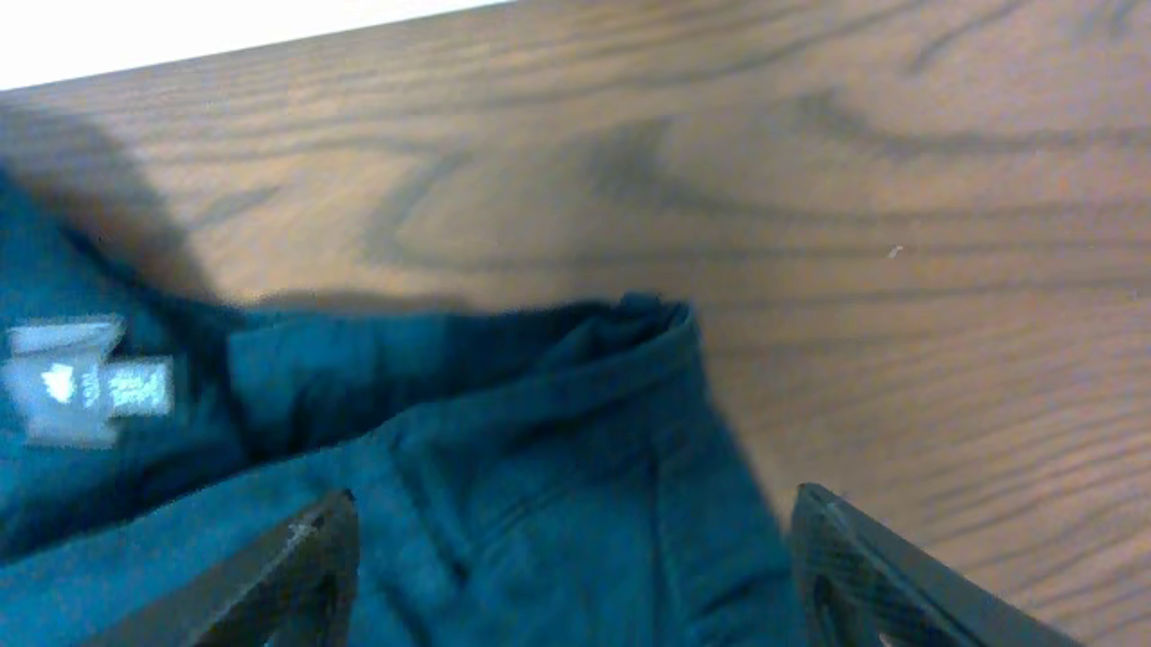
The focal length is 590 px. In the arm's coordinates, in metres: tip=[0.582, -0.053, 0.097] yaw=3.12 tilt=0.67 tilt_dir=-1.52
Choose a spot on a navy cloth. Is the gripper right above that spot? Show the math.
Navy cloth: at (517, 432)
Spot straight below the gripper: (587, 501)
Offset right in the image ≈ -0.021 m
Offset up in the image ≈ 0.021 m
Image right, in the arm's axes = (cos(yaw), sin(yaw)) = (cos(3.12), sin(3.12)) = (-1.000, 0.022)
Image up, in the arm's axes = (-sin(yaw), cos(yaw)) = (-0.022, -1.000)
Move = offset right × image right + offset up × image up = -0.021 × (-1.000, 0.022) + 0.021 × (-0.022, -1.000) = (0.021, -0.021) m
Target = tip + move = (0.582, -0.053) + (0.021, -0.021) = (0.603, -0.074) m
Length of the move = √(0.021² + (-0.021)²) = 0.030 m
Lined up (within 0.02 m)? 0.030 ≥ 0.02, so no
